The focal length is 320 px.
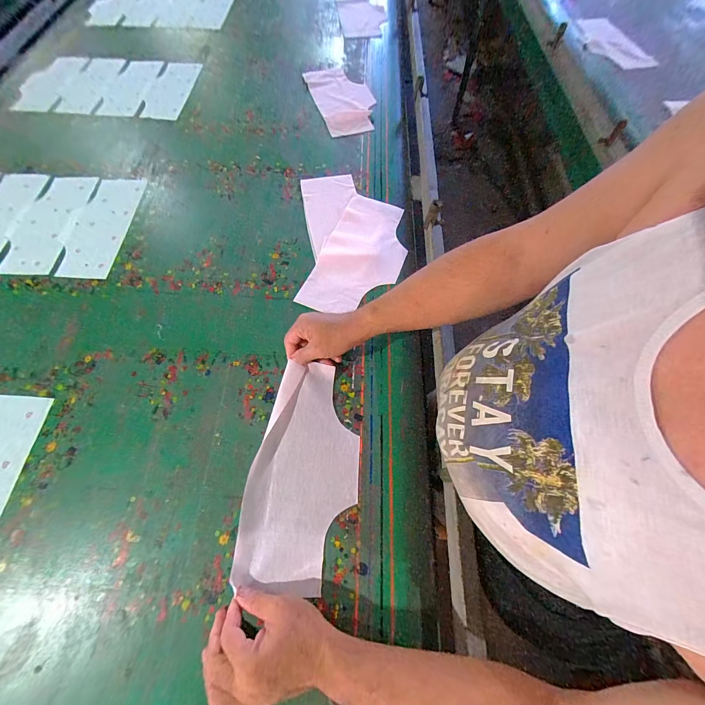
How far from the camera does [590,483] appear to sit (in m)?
0.24

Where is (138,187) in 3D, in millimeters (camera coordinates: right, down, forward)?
(-492, -380, 734)

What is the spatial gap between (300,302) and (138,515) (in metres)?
0.42

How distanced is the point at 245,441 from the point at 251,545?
143 millimetres

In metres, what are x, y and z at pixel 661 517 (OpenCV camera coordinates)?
(0.189, 0.101, 0.196)

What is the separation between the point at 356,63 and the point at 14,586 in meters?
1.40

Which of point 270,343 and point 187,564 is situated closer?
point 187,564

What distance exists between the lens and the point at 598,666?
342mm

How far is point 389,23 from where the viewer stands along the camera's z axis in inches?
42.37

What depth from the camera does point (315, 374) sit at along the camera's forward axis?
528mm

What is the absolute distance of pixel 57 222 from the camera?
2.250 feet

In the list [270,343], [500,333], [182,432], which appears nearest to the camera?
[500,333]

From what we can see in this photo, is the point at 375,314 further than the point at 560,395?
Yes

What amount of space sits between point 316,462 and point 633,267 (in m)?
0.43

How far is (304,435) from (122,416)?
29.3 cm

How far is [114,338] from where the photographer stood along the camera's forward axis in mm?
571

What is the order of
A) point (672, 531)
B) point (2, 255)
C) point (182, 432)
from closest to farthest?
point (672, 531), point (182, 432), point (2, 255)

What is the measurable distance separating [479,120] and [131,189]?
1355 millimetres

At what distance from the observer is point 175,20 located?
112.0cm

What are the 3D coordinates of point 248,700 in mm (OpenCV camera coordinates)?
(-111, 369, 339)

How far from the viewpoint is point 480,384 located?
36.5 centimetres

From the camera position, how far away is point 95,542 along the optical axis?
44.1cm

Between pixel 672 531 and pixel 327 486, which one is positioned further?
pixel 327 486
